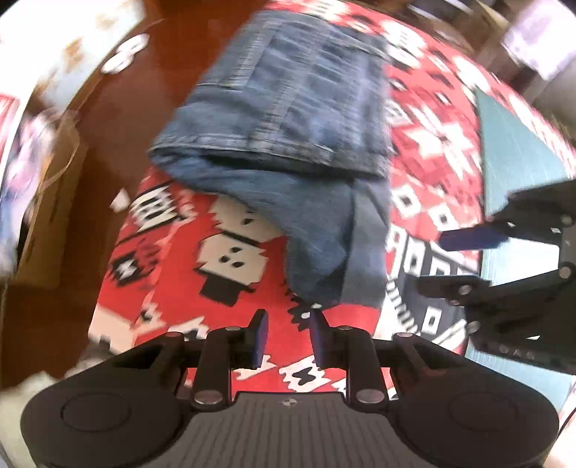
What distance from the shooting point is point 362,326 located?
0.202m

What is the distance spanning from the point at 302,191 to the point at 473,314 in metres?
0.144

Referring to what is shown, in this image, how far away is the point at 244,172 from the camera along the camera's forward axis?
19.7cm

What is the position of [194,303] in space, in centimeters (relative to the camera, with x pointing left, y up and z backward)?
(7.0, -5.1, -19.2)

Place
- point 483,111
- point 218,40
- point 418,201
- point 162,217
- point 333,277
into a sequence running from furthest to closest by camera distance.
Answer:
point 218,40, point 483,111, point 418,201, point 162,217, point 333,277

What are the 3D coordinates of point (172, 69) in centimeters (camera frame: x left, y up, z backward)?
(42.9, 62.6, -82.9)

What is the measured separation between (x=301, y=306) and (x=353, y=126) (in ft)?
0.487

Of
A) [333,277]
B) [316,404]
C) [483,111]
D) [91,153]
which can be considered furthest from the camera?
[91,153]

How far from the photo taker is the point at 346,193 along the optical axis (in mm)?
198

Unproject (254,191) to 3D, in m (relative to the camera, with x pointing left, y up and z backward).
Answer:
(0.024, 0.030, -0.192)

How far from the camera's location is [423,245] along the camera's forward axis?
225 mm

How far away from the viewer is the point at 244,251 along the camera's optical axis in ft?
0.676

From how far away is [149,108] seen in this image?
0.775m

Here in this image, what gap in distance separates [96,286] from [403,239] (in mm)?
797

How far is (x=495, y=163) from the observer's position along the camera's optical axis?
266 mm

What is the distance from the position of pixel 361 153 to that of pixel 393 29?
0.304 m

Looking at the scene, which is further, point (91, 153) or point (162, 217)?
point (91, 153)

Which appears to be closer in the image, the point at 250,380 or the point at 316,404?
the point at 316,404

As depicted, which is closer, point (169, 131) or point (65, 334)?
point (169, 131)

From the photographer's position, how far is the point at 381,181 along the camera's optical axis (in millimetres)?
198

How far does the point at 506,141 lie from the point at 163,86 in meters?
0.997

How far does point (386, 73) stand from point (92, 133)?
950 mm

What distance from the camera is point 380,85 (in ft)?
0.744
